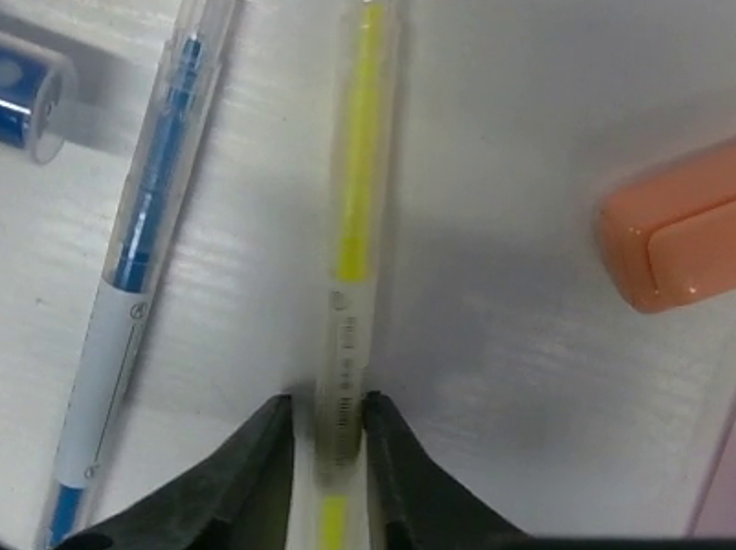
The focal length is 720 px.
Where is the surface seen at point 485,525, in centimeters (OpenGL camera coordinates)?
(1.3, -2.9, -8.1)

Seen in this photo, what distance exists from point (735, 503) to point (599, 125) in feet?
0.283

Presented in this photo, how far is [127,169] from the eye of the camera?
12.8 centimetres

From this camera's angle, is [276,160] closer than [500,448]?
Yes

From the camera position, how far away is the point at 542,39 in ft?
0.393

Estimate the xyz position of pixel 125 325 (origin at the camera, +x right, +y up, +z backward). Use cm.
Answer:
(-4.7, -1.0, -13.9)

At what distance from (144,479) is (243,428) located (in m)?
0.049

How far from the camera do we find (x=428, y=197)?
130mm

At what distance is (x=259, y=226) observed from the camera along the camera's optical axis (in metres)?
0.132

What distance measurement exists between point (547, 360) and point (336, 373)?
0.042 m

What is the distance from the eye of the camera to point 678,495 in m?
0.156

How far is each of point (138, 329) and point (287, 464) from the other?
1.55 inches

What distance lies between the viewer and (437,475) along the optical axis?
0.321 ft

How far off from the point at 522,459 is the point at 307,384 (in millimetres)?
49

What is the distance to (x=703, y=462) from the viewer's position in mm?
152

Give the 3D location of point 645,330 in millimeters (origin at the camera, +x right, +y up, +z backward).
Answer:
(54, -11, -140)

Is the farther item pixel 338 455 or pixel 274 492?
pixel 338 455

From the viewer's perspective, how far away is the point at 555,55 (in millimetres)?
121

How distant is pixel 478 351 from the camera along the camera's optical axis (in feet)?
0.466
